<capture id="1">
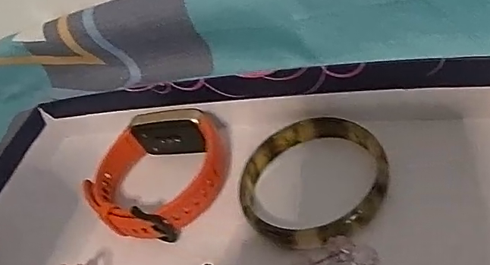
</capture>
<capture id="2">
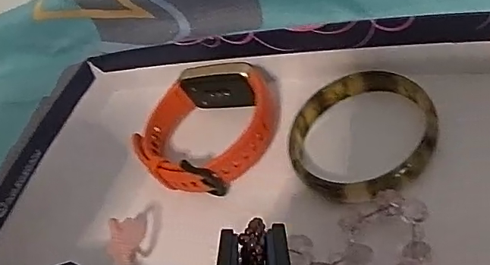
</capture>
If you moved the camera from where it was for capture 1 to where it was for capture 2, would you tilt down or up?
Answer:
Down
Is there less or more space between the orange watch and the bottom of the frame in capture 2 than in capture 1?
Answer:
More
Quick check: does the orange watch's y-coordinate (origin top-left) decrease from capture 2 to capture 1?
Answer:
No
